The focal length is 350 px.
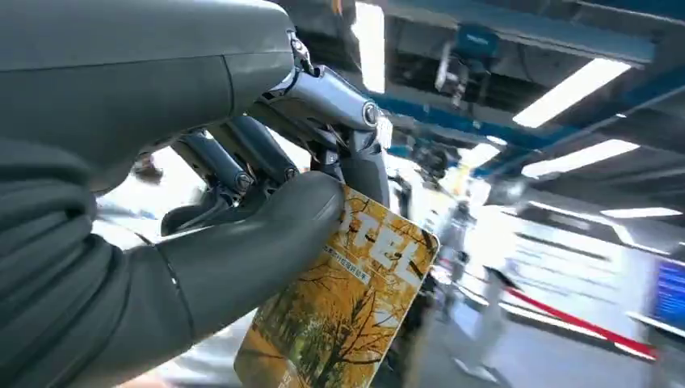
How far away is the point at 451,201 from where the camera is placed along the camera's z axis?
1992 mm
